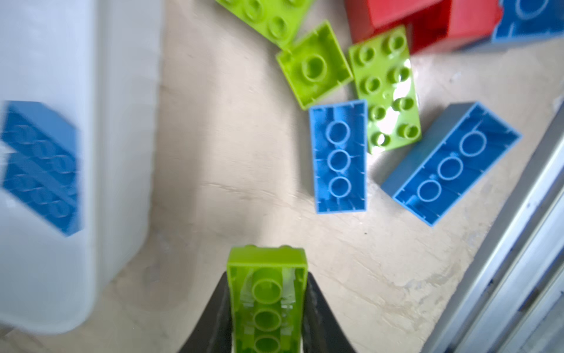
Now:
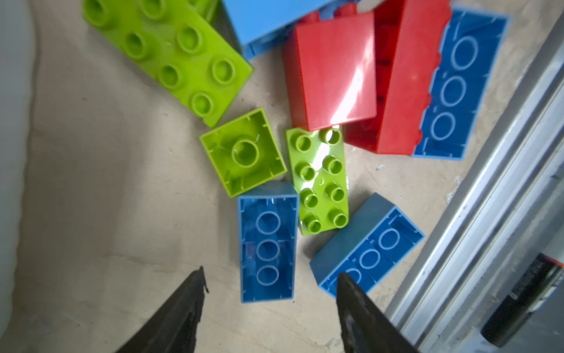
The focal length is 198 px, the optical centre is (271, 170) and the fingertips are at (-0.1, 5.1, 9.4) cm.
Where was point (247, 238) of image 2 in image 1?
[319, 149]
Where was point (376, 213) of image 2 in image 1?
[453, 117]
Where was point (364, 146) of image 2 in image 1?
[432, 43]
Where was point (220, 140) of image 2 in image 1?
[292, 57]
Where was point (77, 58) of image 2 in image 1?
[186, 25]
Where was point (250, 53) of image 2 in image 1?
out of view
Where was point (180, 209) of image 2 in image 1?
[259, 140]
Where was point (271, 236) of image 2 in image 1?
[341, 146]
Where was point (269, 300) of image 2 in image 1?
[342, 212]
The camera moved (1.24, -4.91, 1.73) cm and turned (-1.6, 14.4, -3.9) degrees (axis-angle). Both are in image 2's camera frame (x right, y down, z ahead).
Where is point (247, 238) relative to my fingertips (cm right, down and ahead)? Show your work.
In image 1: (319, 149)
Lens distortion: small
Corrected for the turn = (319, 149) rotated by (1.6, -14.4, 3.9) degrees = (270, 146)
Disparity in y = 146 - 238 = -92 px
Pixels from centre = 146 - 170 = -24 px
Depth = (focal length · move down - pixels from centre · move ahead) / disparity = (198 · (-4.91) - (-24) · 1.73) / (-92) = (-972.18 - (-41.52)) / (-92) = -930.66 / (-92) = 10.1 cm
Right of the camera ≈ -1.2 cm
Down from the camera ≈ 3.3 cm
From the fingertips = (right, down, depth) - fingertips = (-1.2, 3.3, 10.1) - (-0.1, 5.1, 9.4) = (-1.1, -1.8, 0.7) cm
If I closed now, would that point be between the fingertips? maybe
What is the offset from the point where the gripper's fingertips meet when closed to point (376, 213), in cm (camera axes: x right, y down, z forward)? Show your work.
In image 1: (453, 117)
Lens distortion: small
Corrected for the turn = (453, 117) rotated by (1.6, -14.4, 3.9) degrees = (381, 129)
Disparity in y = 129 - 213 = -84 px
Pixels from centre = 129 - 170 = -41 px
Depth = (focal length · move down - pixels from centre · move ahead) / disparity = (198 · (-4.91) - (-41) · 1.73) / (-84) = (-972.18 - (-70.93)) / (-84) = -901.25 / (-84) = 10.7 cm
Right of the camera = (x - centre x) · depth / focal length = (376 - 271) · 10.7 / 198 = 5.7 cm
Down from the camera = (y - centre y) · depth / focal length = (213 - 170) · 10.7 / 198 = 2.3 cm
From the fingertips = (right, down, depth) - fingertips = (5.7, 2.3, 10.7) - (-0.1, 5.1, 9.4) = (5.8, -2.8, 1.3) cm
If I closed now, would that point be between the fingertips? no
